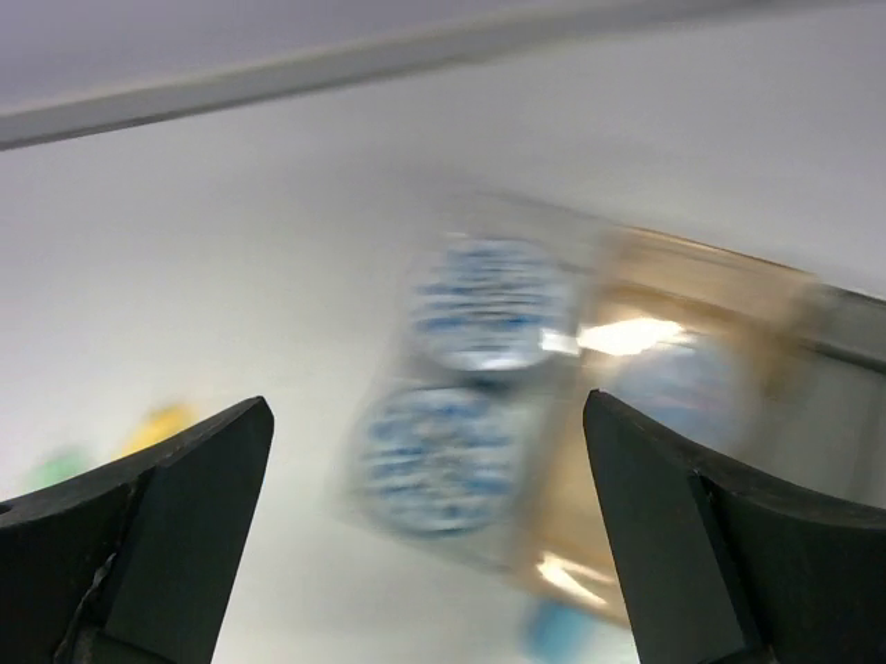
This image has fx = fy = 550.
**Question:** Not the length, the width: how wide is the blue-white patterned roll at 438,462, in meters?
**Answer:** Around 0.085 m

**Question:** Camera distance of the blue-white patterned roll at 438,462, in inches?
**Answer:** Around 11.4 in

